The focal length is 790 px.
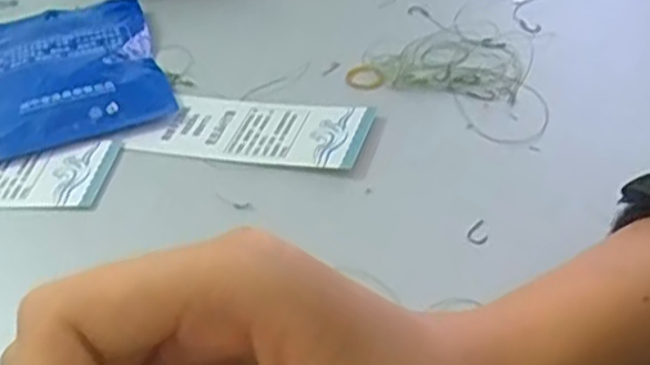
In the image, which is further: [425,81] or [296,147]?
[425,81]

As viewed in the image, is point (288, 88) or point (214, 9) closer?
point (288, 88)

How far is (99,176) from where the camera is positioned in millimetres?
342

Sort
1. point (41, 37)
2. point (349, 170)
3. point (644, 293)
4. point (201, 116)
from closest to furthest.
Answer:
point (644, 293) → point (349, 170) → point (201, 116) → point (41, 37)

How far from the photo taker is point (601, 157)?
2.166ft

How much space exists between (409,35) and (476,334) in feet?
0.934

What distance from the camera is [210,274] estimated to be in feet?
0.503

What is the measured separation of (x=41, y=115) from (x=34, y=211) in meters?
0.062

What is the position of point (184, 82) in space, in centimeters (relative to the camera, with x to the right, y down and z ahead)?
(-7.1, -5.0, 39.9)

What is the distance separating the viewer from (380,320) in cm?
16.9

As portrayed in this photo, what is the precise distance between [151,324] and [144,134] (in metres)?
0.226

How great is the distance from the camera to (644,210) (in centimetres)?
23.2

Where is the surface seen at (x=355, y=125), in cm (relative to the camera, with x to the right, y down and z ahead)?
(1.4, -2.5, 35.3)

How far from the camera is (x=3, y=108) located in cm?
37.7

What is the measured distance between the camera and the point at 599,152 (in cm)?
65.4

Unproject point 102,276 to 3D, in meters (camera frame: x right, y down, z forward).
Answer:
(-0.043, 0.018, 0.152)

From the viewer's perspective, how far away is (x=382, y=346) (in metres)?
0.166

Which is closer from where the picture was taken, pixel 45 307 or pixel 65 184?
pixel 45 307

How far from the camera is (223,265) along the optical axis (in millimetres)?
154

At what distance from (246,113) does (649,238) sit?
207 millimetres

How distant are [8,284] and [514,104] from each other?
0.752 ft

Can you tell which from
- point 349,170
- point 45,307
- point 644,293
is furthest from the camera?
point 349,170
